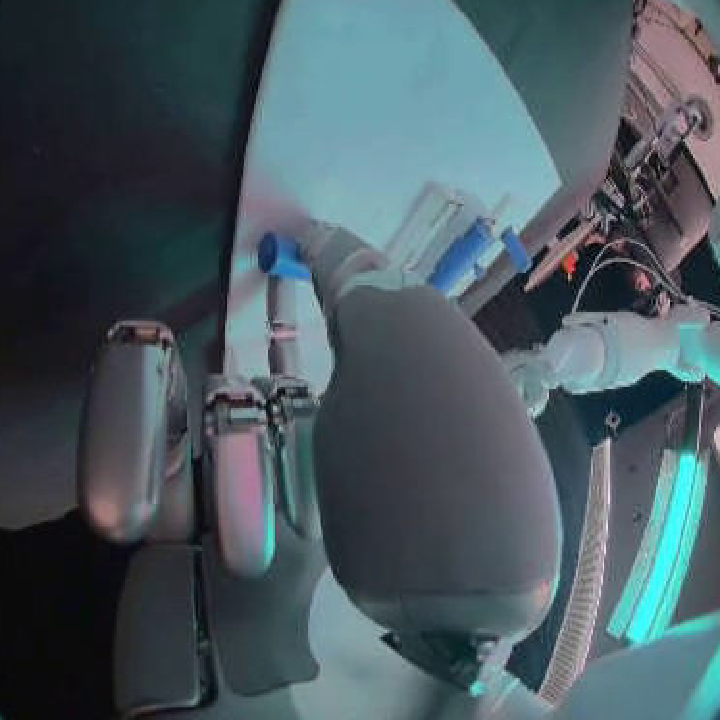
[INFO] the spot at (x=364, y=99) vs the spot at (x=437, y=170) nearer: The spot at (x=364, y=99)
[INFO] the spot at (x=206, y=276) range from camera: 10.7 centimeters
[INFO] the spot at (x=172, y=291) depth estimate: 9.9 centimeters
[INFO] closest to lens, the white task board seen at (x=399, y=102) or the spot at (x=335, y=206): The white task board seen at (x=399, y=102)
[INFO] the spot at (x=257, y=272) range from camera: 12.0 centimeters
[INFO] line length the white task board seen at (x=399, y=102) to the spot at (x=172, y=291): 12.1 centimeters
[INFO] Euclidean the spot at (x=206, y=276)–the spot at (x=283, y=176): 5.4 centimeters
